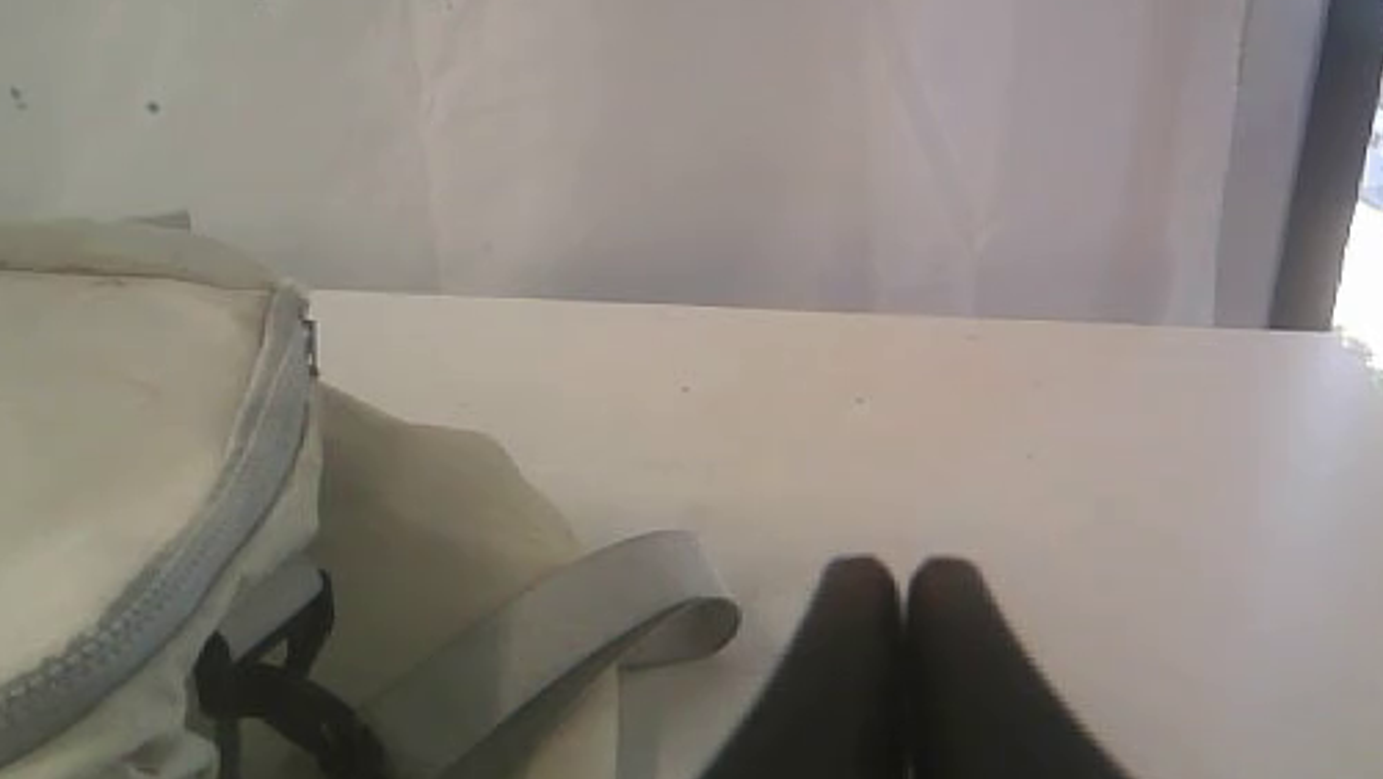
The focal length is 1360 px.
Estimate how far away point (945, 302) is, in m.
0.819
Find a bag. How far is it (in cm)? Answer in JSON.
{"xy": [169, 523], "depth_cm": 29.2}
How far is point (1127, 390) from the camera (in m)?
0.709
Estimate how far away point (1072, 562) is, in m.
0.543
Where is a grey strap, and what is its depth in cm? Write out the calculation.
Position in the image: (641, 600)
Edge pixels: (381, 741), (712, 571)
Size in pixels = √((712 - 381)² + (741 - 571)²) = 372 px
True size ≈ 11.6 cm
Distance from the camera = focal length · true size / size in pixels = 1360 · 11.6 / 372 = 42.4 cm
